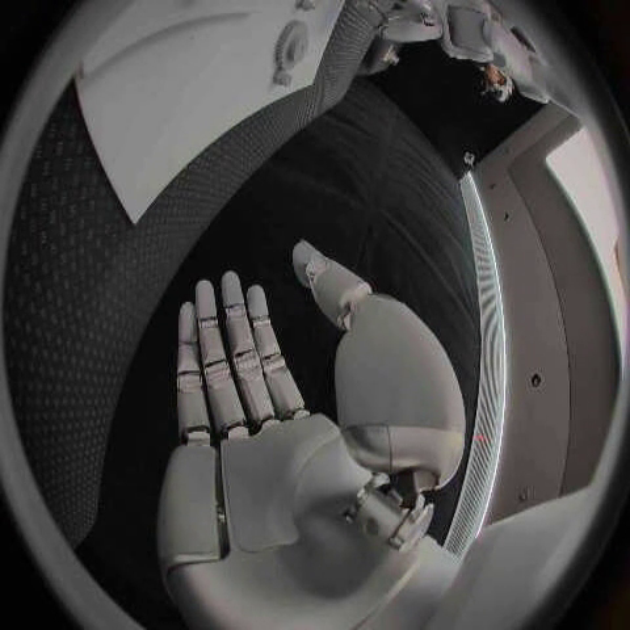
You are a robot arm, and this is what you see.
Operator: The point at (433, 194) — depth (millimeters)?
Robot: 1159 mm.
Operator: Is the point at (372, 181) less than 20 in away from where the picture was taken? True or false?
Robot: False.
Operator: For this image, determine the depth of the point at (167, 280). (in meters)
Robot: 0.204 m, roughly.
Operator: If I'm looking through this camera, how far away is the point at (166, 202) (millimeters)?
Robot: 134 mm.
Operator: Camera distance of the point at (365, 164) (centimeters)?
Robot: It's roughly 90.9 cm from the lens.
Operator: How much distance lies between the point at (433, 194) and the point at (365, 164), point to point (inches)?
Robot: Approximately 29.7 in.
